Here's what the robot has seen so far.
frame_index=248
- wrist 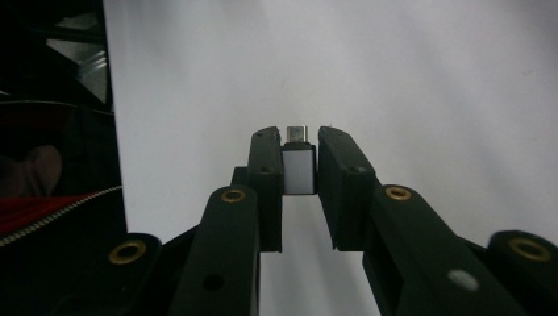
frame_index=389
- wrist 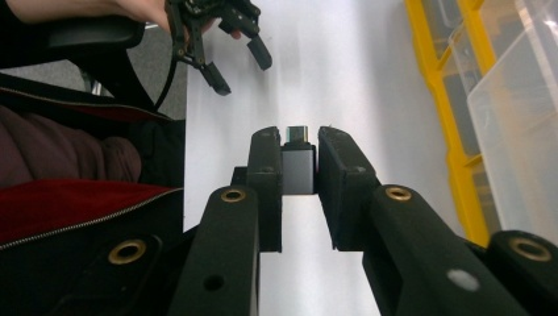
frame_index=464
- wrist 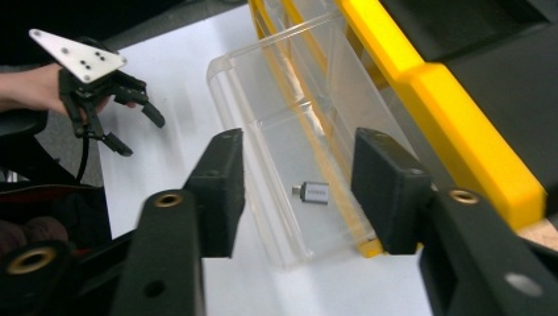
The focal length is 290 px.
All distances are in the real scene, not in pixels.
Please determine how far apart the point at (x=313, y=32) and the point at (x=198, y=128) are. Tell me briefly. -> About 13.9 in, straight-line.
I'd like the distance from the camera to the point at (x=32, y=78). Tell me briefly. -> About 15.2 in.
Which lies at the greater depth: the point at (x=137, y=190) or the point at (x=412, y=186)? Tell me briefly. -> The point at (x=137, y=190) is the more distant one.
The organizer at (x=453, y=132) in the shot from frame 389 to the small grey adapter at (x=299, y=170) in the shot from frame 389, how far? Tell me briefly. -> That's roughly 11.7 in.
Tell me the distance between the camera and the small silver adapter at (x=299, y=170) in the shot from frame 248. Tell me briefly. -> It's roughly 3.7 in from the lens.
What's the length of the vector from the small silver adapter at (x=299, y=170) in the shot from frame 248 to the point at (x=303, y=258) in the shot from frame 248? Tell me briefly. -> Best guess: 2.9 in.
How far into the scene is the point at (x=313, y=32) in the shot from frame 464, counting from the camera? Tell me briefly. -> Approximately 6.7 in.
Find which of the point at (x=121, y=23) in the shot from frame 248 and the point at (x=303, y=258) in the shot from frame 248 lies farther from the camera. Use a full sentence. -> The farther one is the point at (x=121, y=23) in the shot from frame 248.
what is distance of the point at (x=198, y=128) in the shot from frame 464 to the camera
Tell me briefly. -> Depth: 19.1 in.
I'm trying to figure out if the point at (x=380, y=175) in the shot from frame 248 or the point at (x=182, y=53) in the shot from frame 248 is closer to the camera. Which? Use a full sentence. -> I'd say the point at (x=380, y=175) in the shot from frame 248.
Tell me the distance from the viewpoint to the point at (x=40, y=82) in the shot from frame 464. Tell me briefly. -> Maybe 15.1 in.
